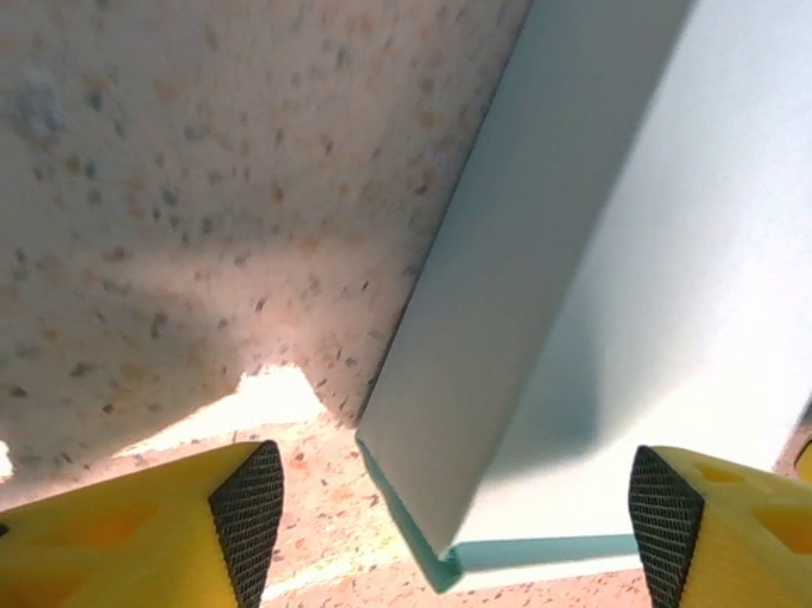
In the wrist camera frame, the gripper points at the box at (659, 216) by going up.
